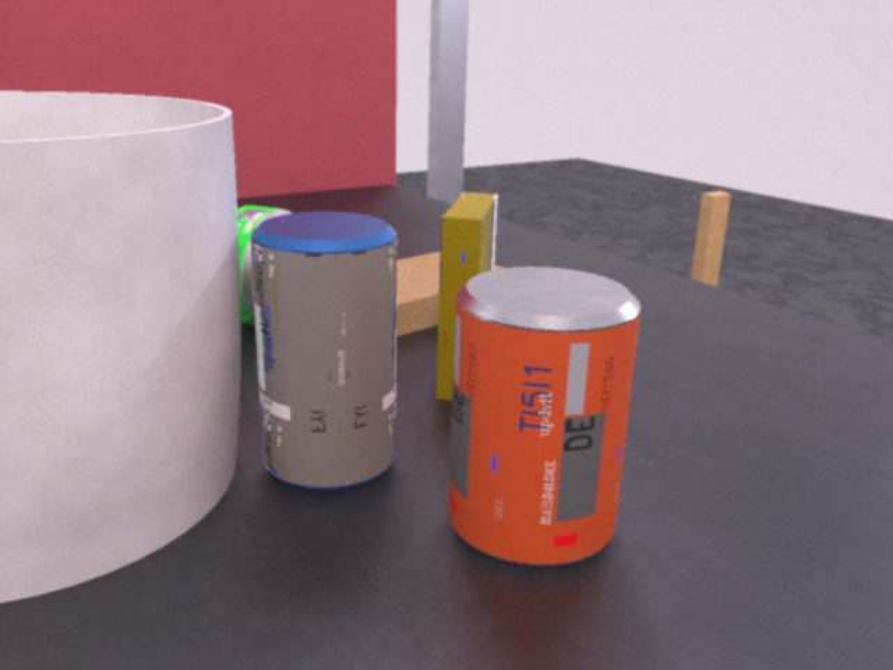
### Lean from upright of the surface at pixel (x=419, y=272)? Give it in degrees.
90

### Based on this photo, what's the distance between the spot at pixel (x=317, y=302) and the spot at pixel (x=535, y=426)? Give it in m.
0.109

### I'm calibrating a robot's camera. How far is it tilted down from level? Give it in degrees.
20

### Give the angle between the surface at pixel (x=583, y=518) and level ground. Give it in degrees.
90

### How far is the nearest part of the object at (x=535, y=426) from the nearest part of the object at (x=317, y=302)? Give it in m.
0.040

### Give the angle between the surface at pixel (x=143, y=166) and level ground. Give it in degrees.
90

